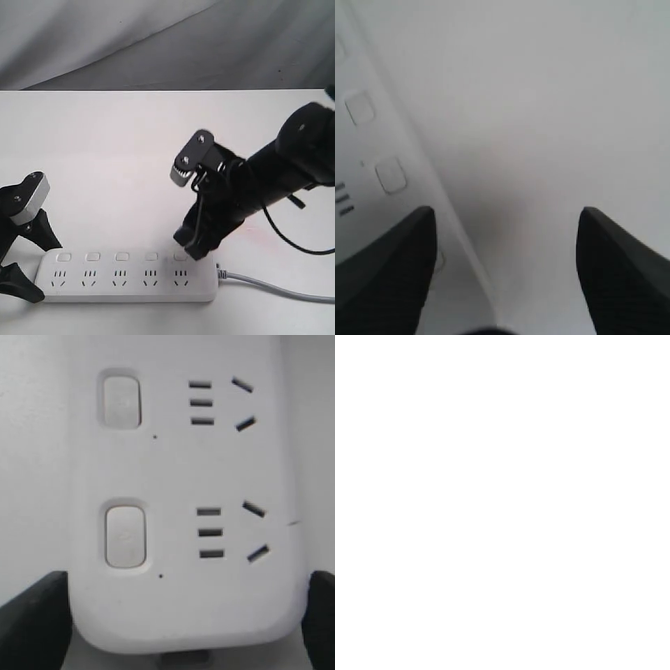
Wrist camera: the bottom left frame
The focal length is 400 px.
**Question:** How far do I need to slide sideways to line up with the power strip at (188, 601)?
**Answer:** 0.1cm left

**Question:** How far up or down in the gripper frame must the TCP shift to be aligned with the power strip at (188, 601)?
**Answer:** 0.9cm up

**Question:** What's the depth of the power strip at (188, 601) in this frame?
**Answer:** 11.0cm

